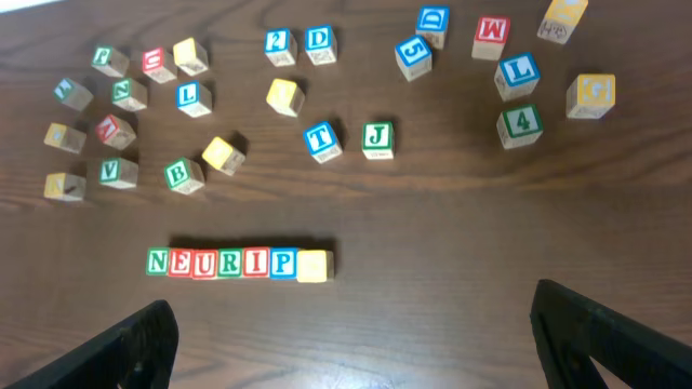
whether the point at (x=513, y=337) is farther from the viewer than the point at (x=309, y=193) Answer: no
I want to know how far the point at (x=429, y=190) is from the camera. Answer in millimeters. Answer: 364mm from the camera.
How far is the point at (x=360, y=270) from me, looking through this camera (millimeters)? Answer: It's about 364mm away.
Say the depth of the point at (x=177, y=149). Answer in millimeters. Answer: It's about 453mm away.
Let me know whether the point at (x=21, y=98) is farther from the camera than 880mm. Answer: no
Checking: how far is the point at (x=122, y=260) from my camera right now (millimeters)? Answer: Estimated at 438mm.
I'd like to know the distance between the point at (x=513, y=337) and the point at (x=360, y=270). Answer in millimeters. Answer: I'd say 153mm.
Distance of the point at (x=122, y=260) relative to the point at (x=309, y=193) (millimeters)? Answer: Around 258mm, point to point.
